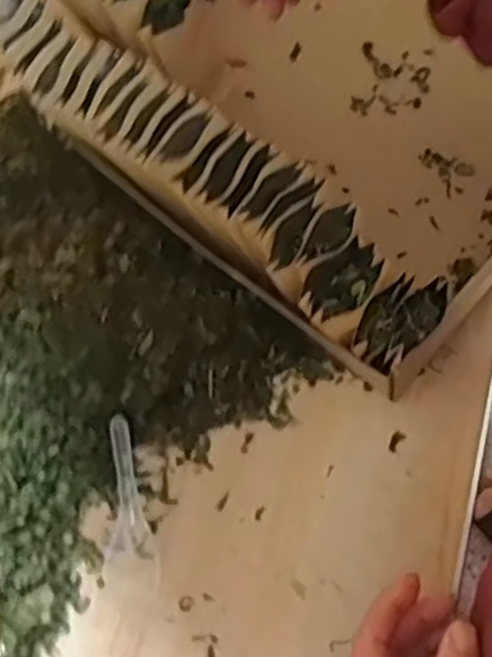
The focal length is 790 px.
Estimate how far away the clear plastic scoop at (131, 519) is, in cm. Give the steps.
Opposite edges: (113, 415), (152, 589)
True span ~ 11.0 cm
Span in pixels = sqrt((152 - 113)**2 + (589 - 415)**2) = 178 px
Depth = focal length * true span / span in pixels = 790 * 11.0 / 178 = 48.8 cm
